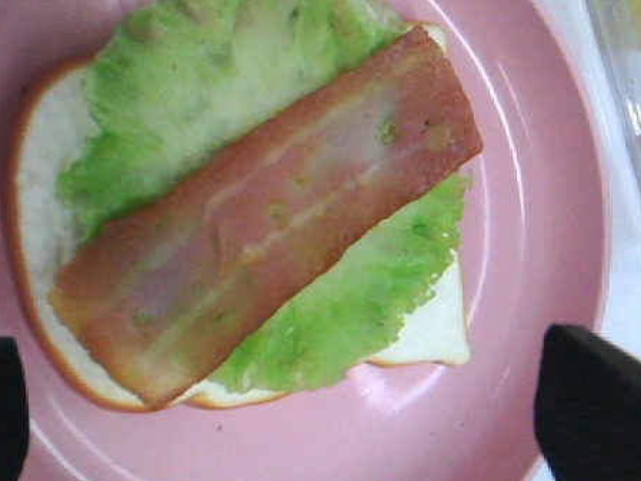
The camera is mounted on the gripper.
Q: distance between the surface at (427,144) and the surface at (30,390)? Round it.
Roughly 13 centimetres.
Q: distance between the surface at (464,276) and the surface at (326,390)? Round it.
Roughly 6 centimetres.
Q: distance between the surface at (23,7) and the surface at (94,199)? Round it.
Roughly 5 centimetres.
